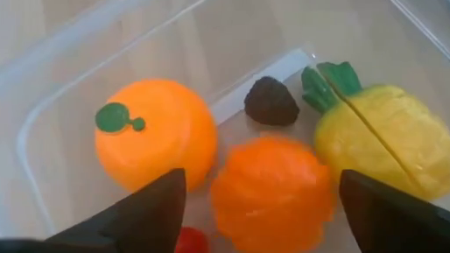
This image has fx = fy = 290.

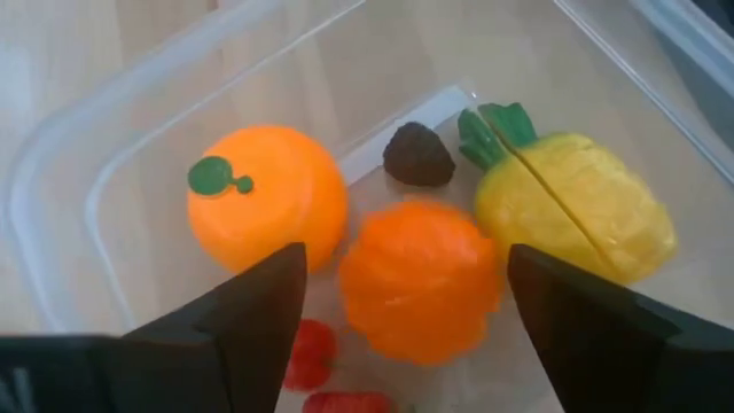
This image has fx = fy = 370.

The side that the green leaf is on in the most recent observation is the left.
